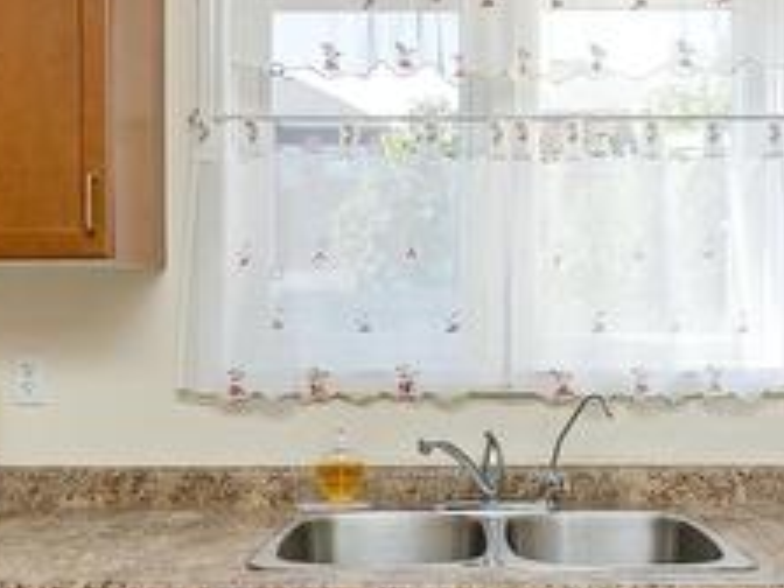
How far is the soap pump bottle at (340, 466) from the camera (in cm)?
206.4
